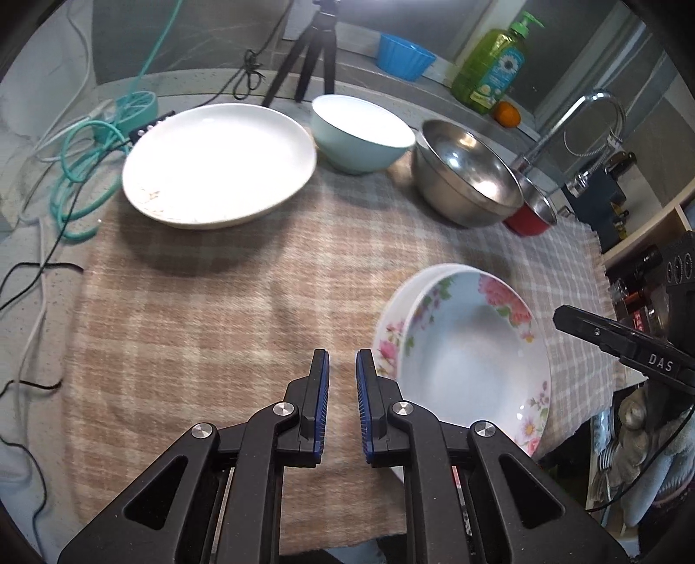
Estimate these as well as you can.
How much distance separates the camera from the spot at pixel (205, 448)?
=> Roughly 2.3 inches
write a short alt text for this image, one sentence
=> A black two-finger gripper reaches over a checked cloth set with dishes and bowls near a sink tap.
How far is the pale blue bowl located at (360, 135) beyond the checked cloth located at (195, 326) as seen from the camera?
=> Roughly 1.9 inches
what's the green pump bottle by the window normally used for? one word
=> Washing
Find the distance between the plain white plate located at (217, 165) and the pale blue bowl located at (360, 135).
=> Roughly 5.5 inches
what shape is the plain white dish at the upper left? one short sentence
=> It's a shallow oval.
